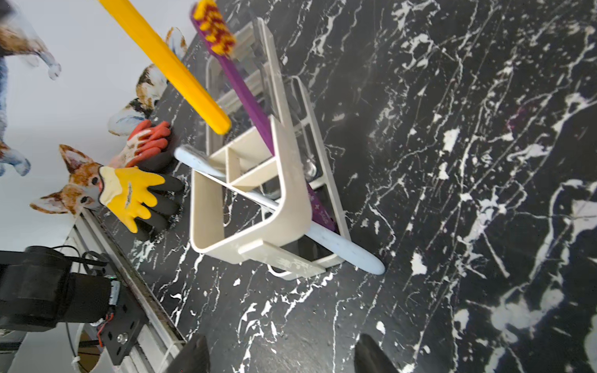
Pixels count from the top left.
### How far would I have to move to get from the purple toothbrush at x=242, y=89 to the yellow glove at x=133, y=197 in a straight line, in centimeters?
35.6 cm

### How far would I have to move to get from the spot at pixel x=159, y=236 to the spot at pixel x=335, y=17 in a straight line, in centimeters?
39.1 cm

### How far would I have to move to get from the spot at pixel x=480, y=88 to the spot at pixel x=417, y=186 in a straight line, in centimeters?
9.3 cm

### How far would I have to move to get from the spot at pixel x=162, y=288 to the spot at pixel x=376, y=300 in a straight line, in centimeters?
28.4 cm

